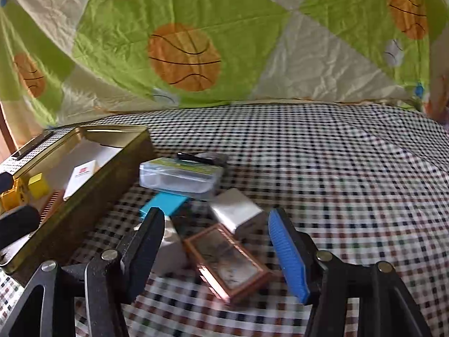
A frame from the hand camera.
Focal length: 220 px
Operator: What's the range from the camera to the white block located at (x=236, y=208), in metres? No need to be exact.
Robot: Around 0.20 metres
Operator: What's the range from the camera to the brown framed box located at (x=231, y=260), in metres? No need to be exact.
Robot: Around 0.15 metres
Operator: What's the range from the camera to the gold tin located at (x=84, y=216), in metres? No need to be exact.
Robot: Around 0.20 metres
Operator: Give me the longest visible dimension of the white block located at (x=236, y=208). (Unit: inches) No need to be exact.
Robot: Around 2 inches
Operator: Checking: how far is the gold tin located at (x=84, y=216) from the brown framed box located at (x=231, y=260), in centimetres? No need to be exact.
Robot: Around 16 centimetres
